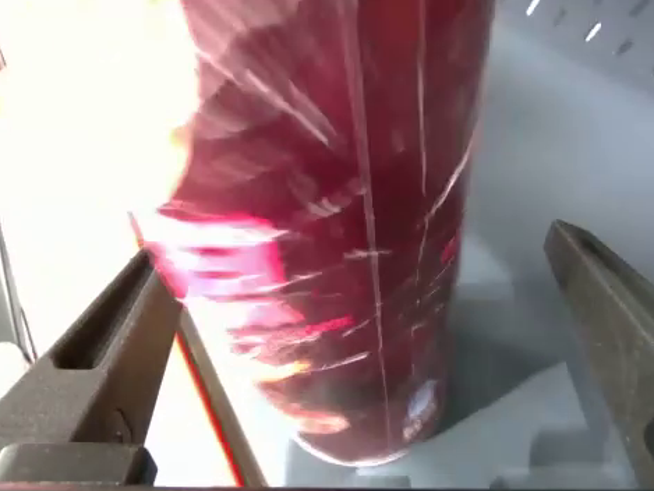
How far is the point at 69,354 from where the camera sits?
8.0cm

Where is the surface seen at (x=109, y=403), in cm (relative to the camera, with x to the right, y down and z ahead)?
(-3.5, 2.6, 7.5)

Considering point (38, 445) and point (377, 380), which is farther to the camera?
point (377, 380)

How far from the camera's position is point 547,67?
11.67 inches

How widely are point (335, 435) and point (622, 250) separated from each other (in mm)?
166

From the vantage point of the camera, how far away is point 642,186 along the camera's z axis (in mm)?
227

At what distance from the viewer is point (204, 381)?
0.192 meters

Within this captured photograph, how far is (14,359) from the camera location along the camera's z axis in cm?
33.6

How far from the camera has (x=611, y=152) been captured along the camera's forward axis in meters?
0.244

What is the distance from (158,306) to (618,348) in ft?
0.307

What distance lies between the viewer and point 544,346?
185 mm

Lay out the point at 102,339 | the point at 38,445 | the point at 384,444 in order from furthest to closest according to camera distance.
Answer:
the point at 384,444 → the point at 102,339 → the point at 38,445

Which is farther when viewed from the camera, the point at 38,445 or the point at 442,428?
the point at 442,428

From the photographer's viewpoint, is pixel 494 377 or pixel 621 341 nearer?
pixel 621 341

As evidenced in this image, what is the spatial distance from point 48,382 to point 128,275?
28 mm

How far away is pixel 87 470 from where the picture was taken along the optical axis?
6.0cm

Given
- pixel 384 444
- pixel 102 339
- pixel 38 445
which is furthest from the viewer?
pixel 384 444

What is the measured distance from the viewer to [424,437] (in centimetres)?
16.2

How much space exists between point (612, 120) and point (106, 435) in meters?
0.292

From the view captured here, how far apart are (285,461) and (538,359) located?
108 mm

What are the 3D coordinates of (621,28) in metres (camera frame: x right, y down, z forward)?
(0.176, -0.129, 0.263)

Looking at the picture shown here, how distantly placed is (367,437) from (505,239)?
0.131 m

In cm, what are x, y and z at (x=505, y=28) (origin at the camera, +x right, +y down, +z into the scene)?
(13.4, -16.2, 33.4)
